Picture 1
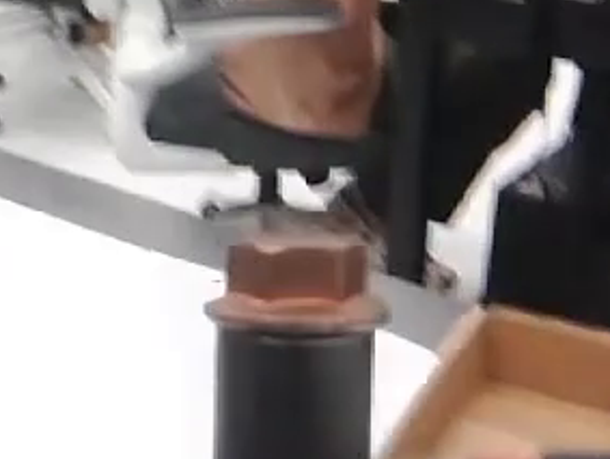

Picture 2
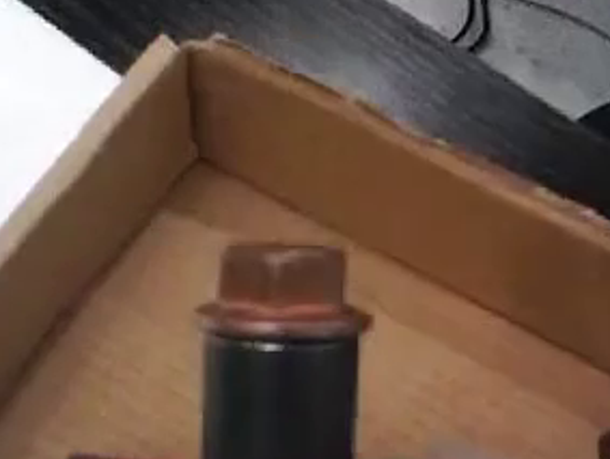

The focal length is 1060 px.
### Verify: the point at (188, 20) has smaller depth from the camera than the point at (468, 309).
No

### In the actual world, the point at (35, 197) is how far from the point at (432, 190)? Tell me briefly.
Close to 0.08 meters.

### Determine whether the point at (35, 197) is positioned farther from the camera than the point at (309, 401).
Yes

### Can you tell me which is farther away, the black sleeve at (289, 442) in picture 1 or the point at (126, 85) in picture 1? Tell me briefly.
The point at (126, 85) in picture 1 is deeper.

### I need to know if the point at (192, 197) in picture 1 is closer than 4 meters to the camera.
Yes

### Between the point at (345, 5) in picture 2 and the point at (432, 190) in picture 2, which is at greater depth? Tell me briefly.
My answer is the point at (345, 5) in picture 2.

